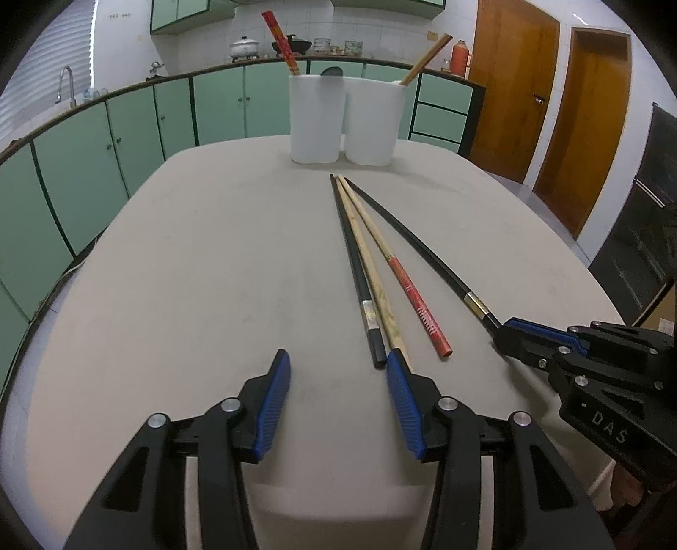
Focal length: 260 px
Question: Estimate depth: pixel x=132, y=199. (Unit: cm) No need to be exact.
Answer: About 25 cm from the camera.

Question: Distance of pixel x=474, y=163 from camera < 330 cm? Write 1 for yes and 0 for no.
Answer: 1

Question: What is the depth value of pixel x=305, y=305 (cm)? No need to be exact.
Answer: Looks like 16 cm.

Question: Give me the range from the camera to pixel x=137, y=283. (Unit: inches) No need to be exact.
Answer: The camera is 6 in from pixel x=137, y=283.

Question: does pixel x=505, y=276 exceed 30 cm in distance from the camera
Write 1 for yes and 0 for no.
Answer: 0

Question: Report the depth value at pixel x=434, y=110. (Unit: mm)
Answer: Looks like 1352 mm.

